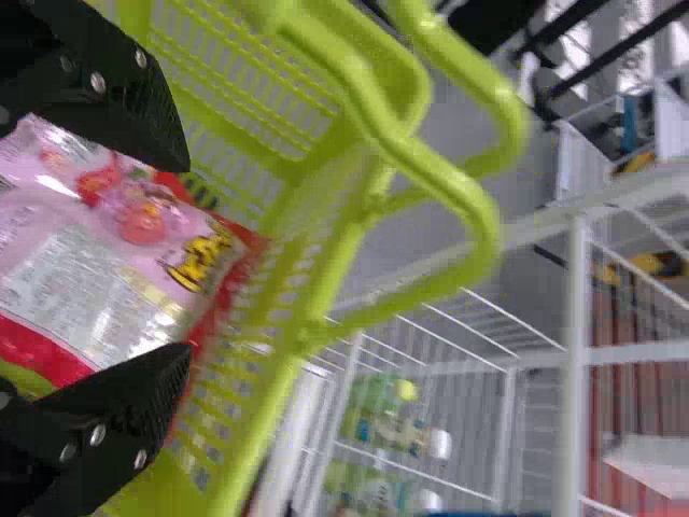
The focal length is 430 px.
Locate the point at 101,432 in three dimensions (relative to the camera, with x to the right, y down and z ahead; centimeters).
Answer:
(-6.4, 4.6, 10.8)

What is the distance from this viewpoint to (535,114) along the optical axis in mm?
2186

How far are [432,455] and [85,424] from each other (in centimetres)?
62.9

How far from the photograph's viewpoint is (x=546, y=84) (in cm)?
226.9

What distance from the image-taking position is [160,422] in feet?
0.454

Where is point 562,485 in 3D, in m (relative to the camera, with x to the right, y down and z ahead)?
(0.114, 0.123, 0.225)

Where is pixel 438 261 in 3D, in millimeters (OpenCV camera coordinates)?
(87, 5, 415)

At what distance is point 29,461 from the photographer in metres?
0.095

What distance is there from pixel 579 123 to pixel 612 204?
95.51 inches

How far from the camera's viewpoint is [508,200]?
72.56 inches

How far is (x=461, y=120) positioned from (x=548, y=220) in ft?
5.473

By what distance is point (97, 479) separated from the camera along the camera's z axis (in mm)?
109

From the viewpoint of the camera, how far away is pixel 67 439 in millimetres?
99

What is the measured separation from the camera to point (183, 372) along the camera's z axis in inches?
6.11

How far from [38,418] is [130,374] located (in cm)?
4.0

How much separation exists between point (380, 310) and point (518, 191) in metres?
1.909

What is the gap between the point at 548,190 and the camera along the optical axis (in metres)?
2.014
